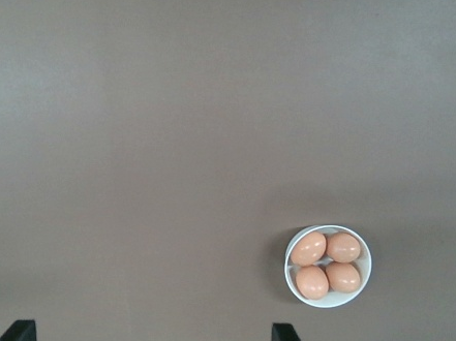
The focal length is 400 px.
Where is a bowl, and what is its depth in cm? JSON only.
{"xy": [336, 298], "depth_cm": 56.1}
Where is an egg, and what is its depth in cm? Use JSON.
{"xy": [308, 250], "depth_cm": 54.1}
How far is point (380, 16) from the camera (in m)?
0.531
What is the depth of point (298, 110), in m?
0.554
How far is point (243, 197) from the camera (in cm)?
57.6
